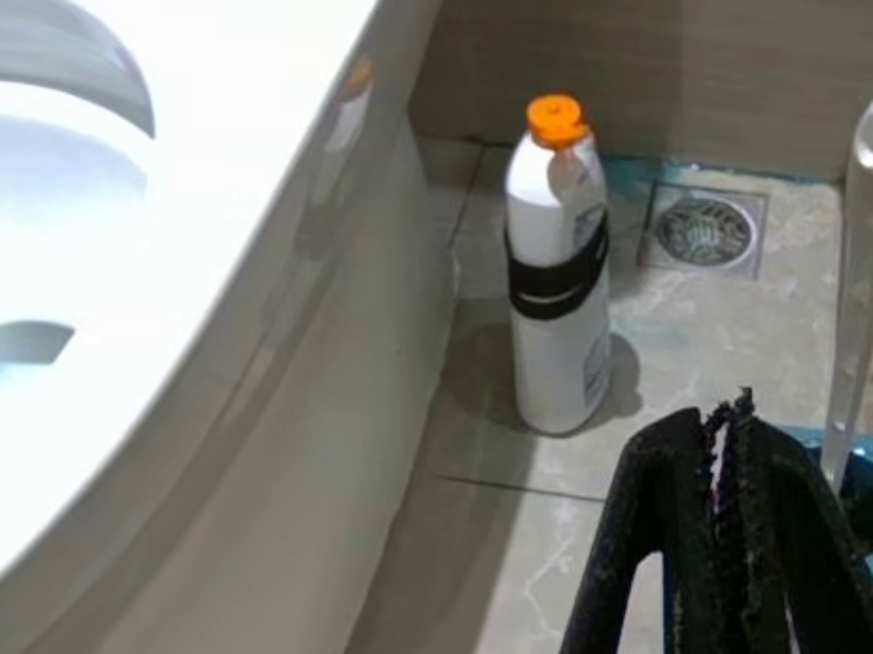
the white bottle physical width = 6.4 cm
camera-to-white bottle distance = 72.8 cm
